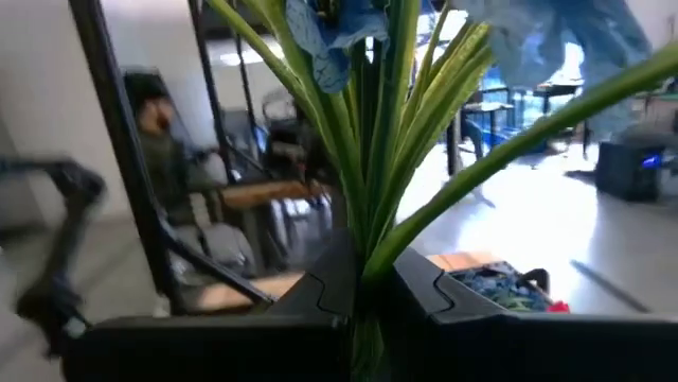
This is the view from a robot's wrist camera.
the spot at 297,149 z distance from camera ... 0.45 metres
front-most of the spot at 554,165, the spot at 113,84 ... The spot at 113,84
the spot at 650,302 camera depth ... 1.74 metres
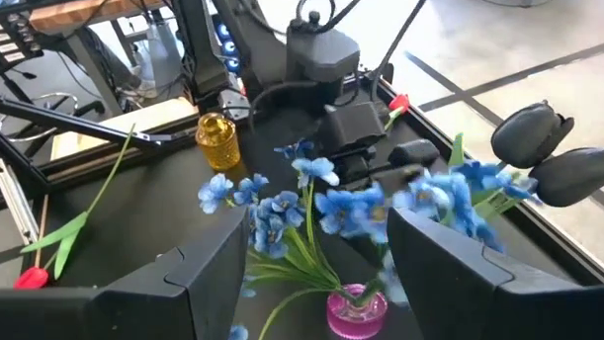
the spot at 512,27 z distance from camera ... 2.49 metres
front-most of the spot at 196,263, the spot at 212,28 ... The spot at 196,263
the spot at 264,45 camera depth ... 0.39 metres
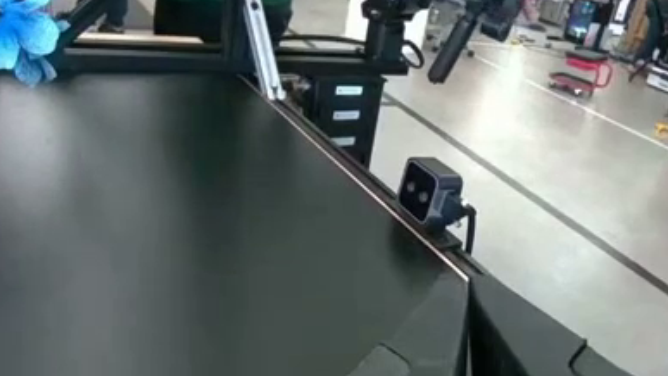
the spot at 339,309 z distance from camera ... 0.36 metres
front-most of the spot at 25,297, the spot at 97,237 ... The spot at 25,297
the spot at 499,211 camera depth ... 2.49 metres
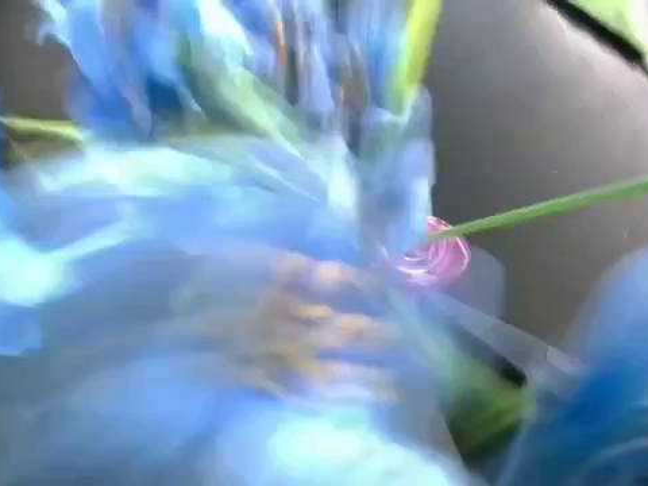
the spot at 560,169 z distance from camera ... 0.35 metres
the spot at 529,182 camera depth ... 0.34 metres
